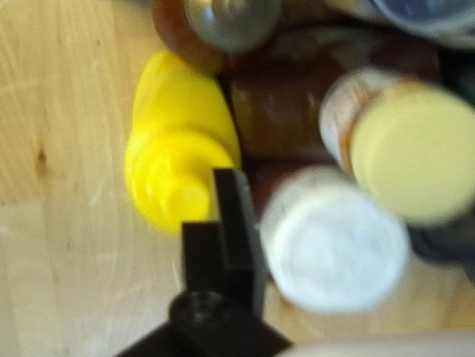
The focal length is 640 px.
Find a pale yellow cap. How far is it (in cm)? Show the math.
Pixel: (422, 145)
Opposite edges: (378, 202), (467, 105)
Apparent span = √((467 − 378)² + (202 − 105)²) = 132 px
Actual span ≈ 3.5 cm
Distance from the camera = focal length × actual span / apparent span = 640 × 3.5 / 132 = 17.0 cm
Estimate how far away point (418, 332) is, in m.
0.415
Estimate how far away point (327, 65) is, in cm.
25.2
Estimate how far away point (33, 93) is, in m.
0.366
